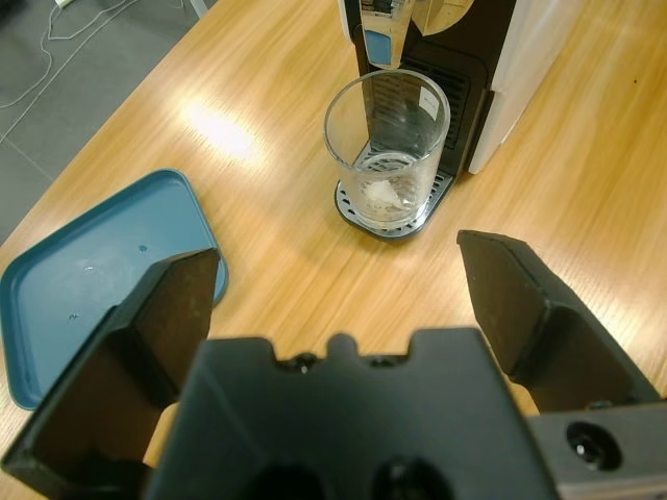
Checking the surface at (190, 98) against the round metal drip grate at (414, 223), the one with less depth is the round metal drip grate at (414, 223).
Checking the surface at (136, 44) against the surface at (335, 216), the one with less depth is the surface at (335, 216).
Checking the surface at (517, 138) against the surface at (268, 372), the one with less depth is the surface at (268, 372).
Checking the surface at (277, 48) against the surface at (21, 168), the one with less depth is the surface at (277, 48).
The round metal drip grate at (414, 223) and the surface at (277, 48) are 29 cm apart.
